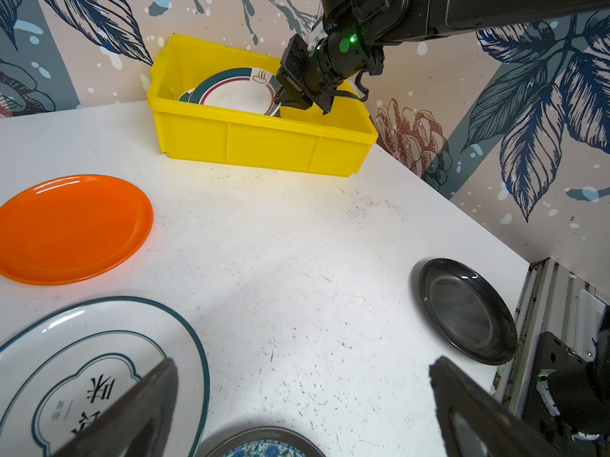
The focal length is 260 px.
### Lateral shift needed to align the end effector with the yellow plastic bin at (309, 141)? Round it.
1cm to the right

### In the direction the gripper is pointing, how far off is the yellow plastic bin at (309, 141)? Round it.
38cm

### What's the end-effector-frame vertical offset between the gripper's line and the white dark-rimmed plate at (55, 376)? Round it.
12cm down

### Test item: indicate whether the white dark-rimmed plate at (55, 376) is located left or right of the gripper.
Left

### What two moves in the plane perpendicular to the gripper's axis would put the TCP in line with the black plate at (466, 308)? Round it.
25cm to the right / 20cm down

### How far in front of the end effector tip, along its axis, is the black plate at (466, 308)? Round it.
23cm

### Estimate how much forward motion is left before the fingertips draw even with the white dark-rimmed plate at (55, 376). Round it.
8cm

